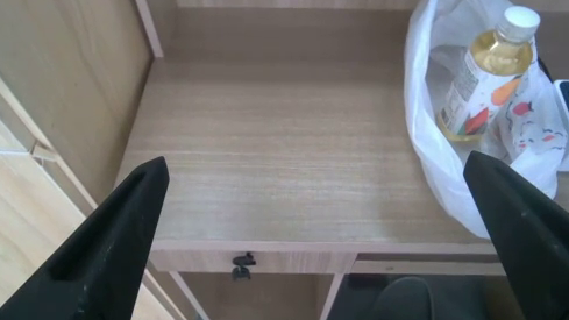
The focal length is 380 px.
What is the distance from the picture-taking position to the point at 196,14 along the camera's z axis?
710mm

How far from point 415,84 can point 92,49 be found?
386 mm

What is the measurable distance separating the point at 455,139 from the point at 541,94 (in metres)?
0.122

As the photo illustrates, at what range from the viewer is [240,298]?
38.16 inches

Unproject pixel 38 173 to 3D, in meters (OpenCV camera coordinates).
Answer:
(-0.264, 0.015, 0.403)

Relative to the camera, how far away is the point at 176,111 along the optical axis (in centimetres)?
56.0

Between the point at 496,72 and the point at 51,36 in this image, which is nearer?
the point at 51,36

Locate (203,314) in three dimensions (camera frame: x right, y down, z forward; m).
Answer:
(-0.182, 0.348, 0.830)

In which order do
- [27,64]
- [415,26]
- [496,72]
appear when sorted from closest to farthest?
[27,64] < [496,72] < [415,26]

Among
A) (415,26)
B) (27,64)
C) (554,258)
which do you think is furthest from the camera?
(415,26)

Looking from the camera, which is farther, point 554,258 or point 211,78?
point 211,78

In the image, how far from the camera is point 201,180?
1.595 feet

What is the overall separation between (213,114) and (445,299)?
0.918 metres

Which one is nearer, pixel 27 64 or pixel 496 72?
pixel 27 64

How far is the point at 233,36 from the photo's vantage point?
673 millimetres

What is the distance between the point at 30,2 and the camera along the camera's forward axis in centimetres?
35.7

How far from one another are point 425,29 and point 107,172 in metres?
0.447

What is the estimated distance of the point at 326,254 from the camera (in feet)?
1.667

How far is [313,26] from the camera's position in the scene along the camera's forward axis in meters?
0.699

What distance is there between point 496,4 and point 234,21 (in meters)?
0.415

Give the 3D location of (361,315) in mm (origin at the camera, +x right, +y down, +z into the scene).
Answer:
(219, 446, 1062)

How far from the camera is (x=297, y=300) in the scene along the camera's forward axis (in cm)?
97.6

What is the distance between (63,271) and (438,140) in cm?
37.6
